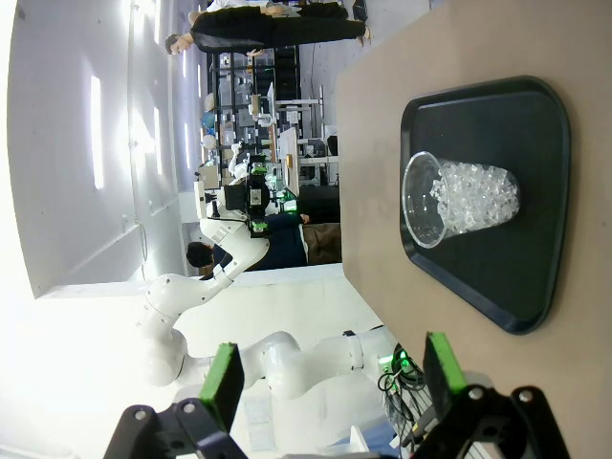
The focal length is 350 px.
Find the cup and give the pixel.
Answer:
(459, 200)

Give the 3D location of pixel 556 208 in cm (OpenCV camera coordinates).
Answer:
(25.6, -3.1, 27.9)

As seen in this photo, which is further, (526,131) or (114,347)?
(114,347)

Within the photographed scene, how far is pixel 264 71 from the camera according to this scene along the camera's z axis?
17.176 ft

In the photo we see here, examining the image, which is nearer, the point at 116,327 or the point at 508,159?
the point at 508,159

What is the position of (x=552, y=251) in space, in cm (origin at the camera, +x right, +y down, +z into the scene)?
(25.9, 1.2, 29.0)

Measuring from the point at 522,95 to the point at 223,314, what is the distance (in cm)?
110.2

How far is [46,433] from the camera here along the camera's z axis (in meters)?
1.087

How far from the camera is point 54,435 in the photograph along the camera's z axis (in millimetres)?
1092

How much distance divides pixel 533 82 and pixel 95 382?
150.0cm

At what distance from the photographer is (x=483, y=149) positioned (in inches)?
15.77

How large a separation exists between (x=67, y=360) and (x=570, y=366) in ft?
4.866

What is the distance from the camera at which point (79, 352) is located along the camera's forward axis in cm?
110.0

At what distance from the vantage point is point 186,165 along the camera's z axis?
5805 millimetres

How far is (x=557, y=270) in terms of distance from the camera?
0.914ft

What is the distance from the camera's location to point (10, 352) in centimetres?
106.0

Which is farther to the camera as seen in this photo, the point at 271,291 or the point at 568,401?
the point at 271,291

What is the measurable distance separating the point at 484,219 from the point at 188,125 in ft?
20.039
